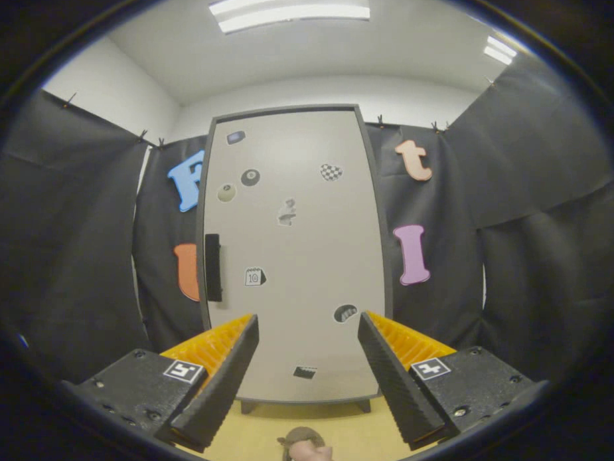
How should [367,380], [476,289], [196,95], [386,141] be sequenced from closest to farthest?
[367,380] → [476,289] → [386,141] → [196,95]

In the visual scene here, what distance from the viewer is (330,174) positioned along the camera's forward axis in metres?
0.442

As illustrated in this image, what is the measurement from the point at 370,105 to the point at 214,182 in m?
1.891

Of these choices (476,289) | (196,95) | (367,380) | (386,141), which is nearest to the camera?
(367,380)

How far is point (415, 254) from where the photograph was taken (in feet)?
3.387

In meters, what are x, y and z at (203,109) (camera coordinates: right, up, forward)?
(-1.166, 1.576, 1.830)

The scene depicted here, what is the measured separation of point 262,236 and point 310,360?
0.332 meters

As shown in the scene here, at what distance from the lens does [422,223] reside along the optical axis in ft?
3.472

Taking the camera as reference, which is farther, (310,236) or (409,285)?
(409,285)

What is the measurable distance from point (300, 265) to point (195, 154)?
1141mm

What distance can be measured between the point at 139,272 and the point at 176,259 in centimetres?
27.8

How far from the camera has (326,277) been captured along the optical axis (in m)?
0.412

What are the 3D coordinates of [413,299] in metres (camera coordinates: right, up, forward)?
(0.579, -0.430, 1.000)

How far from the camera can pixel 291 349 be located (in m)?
0.392

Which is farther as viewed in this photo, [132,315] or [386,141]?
[386,141]

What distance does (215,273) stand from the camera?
0.413m

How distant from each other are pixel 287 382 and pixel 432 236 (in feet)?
3.491

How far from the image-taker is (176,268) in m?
1.040

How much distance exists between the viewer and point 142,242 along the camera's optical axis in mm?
992

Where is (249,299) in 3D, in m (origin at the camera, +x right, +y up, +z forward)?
(-0.119, -0.165, 0.414)

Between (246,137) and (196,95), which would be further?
(196,95)

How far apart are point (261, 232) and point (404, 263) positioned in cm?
87.9

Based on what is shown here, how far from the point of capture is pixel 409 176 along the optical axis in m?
1.113
